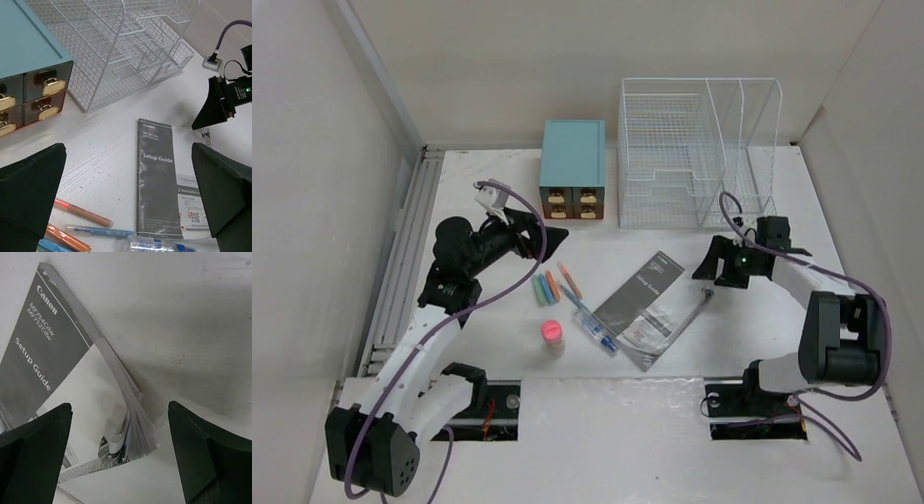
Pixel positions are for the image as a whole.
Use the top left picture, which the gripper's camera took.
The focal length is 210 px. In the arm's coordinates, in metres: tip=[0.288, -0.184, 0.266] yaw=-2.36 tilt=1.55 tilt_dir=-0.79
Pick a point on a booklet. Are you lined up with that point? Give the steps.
Booklet: at (154, 176)
Spot straight below the gripper: (72, 226)
Offset right in the picture ~ 0.149 m
Offset up in the picture ~ 0.107 m
Picture right, in the arm's axes = (cos(yaw), sin(yaw)) = (cos(-2.36), sin(-2.36)) = (-0.710, -0.704)
Picture up, in the arm's axes = (-sin(yaw), cos(yaw)) = (0.704, -0.710)
Move = offset right * picture right + offset up * picture up = 0.149 * (-0.710, -0.704) + 0.107 * (0.704, -0.710) = (-0.030, -0.181) m
New position = tip + move = (0.288, -0.184) + (-0.030, -0.181) = (0.258, -0.365) m
Distance to move = sqrt((-0.030)**2 + (-0.181)**2) = 0.183 m
Lined up (within 0.02 m)? 0.183 >= 0.02, so no
